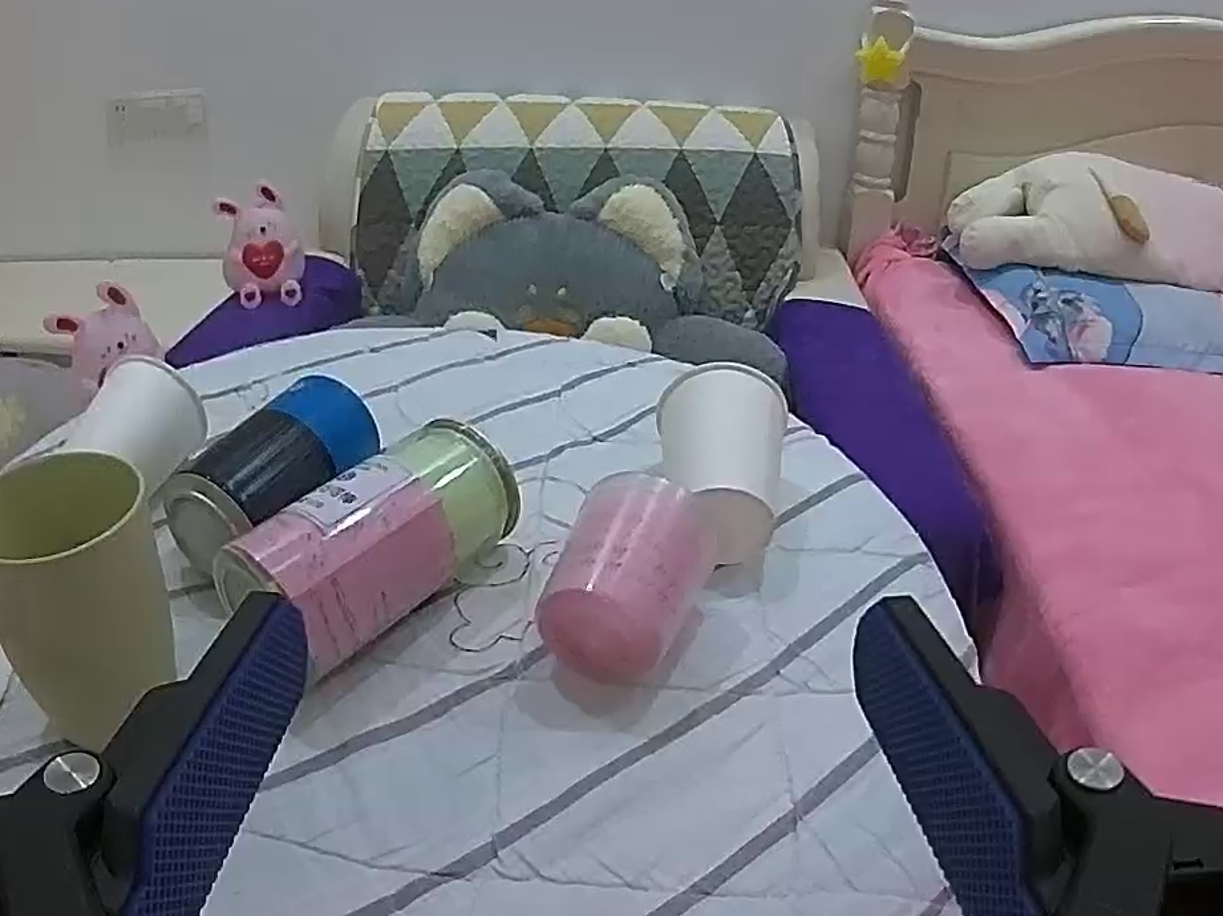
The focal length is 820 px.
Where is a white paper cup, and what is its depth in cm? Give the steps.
Location: (719, 418)
Endpoints: (664, 464), (780, 464)
Size in pixels = 780 - 664 = 116 px
Actual size: about 5.6 cm
Distance = focal length * actual size / size in pixels = 820 * 5.6 / 116 = 39.6 cm
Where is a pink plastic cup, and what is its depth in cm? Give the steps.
Location: (638, 556)
Endpoints: (580, 672), (673, 485)
Size in pixels = sqrt((673 - 580)^2 + (672 - 485)^2) = 209 px
Actual size: about 8.4 cm
Distance = focal length * actual size / size in pixels = 820 * 8.4 / 209 = 33.0 cm
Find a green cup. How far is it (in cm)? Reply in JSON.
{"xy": [84, 592], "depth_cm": 23.3}
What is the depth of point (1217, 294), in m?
1.00
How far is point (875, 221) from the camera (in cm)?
125.3
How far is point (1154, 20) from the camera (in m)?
1.03
